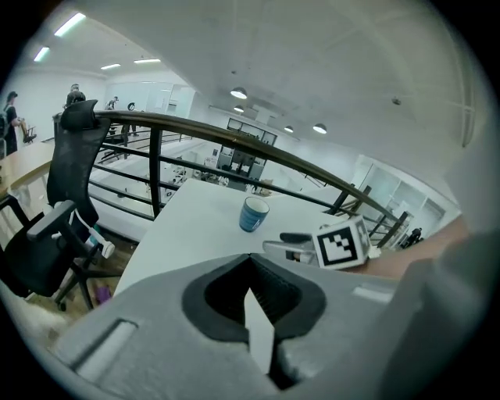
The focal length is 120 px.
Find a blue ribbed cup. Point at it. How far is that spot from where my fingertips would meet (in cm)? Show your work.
Where the fingertips would meet: at (258, 252), depth ≈ 11.0 cm
Blue ribbed cup: at (253, 213), depth ≈ 32.4 cm
Forward = object depth - fingertip depth = 32.4 - 11.0 = 21.4 cm
Right of the fingertips ≈ 0.2 cm
Down from the fingertips ≈ -1.1 cm
Total distance = sqrt(forward^2 + right^2 + down^2) = sqrt(21.4^2 + 0.2^2 + (-1.1)^2) = 21.4 cm
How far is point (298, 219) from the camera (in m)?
0.56
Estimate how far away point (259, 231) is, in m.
0.39
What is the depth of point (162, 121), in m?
0.46
